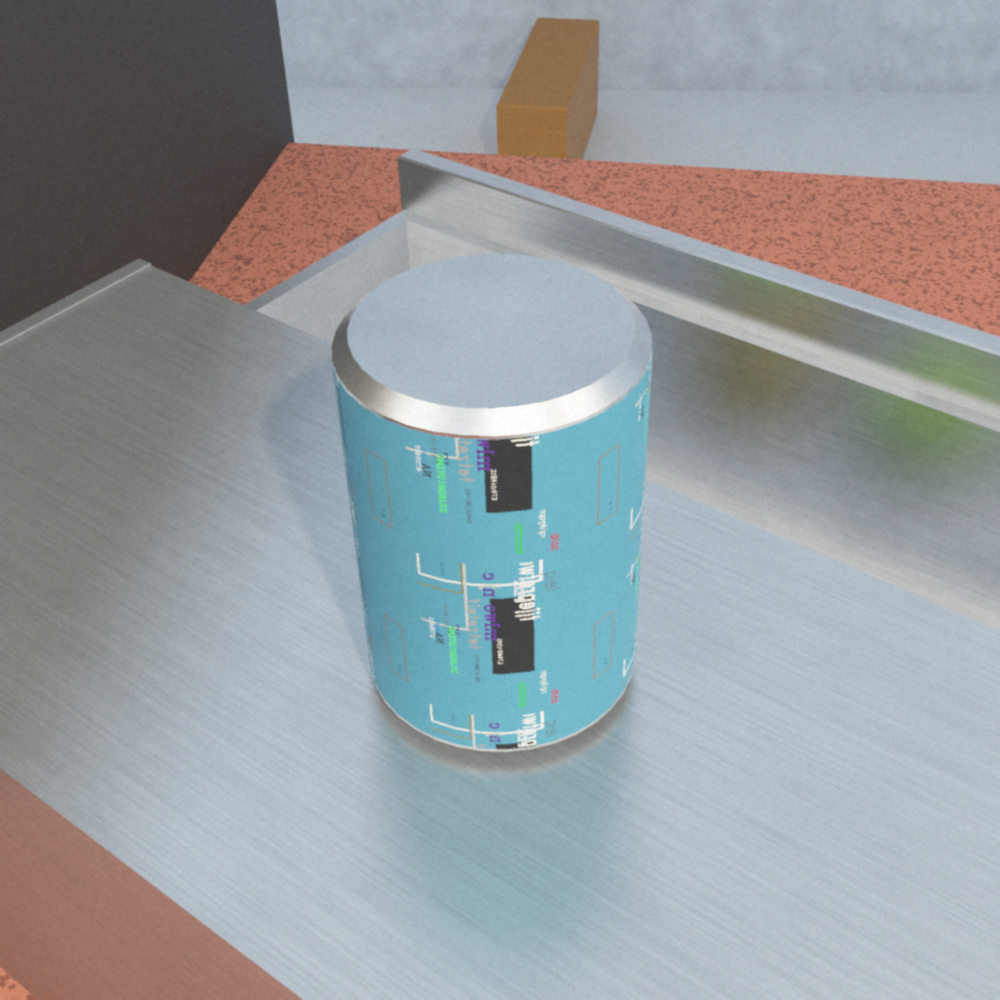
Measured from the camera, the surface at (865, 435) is 553 mm away.
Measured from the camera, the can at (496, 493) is 290 mm away.
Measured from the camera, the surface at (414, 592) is 317 mm away.
